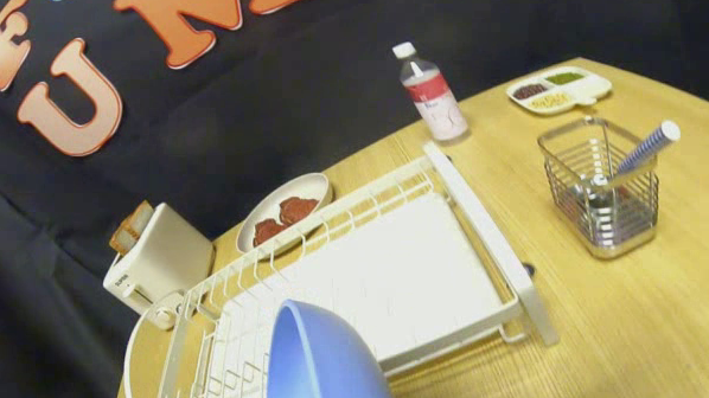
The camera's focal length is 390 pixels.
Measured from the camera, the wood table @ (684, 386) is 159 millimetres away.
Measured from the camera, the small snack tray @ (561, 90) is 552 millimetres away.
Measured from the camera, the toaster @ (157, 260) is 549 millimetres away.
Measured from the camera, the rack @ (377, 296) is 394 millimetres away.
